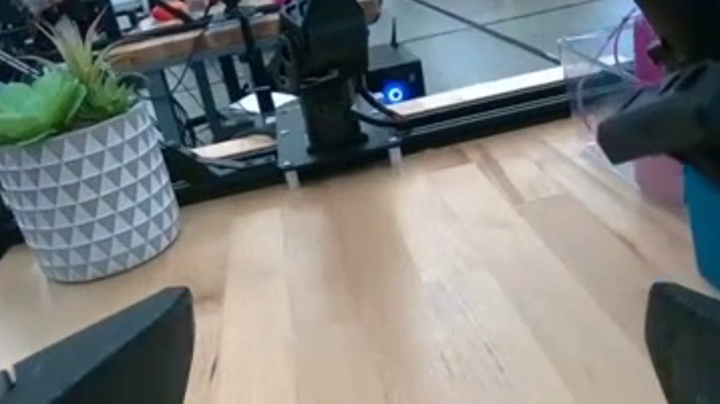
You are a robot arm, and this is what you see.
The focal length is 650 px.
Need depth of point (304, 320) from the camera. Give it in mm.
440 millimeters.
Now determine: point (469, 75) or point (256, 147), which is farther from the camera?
Point (469, 75).
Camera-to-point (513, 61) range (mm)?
3744 millimeters.
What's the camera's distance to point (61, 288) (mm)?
556 millimeters.
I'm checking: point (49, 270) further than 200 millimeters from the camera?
Yes.
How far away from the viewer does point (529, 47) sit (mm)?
3924 millimeters.
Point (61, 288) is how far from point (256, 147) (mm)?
296 millimeters.
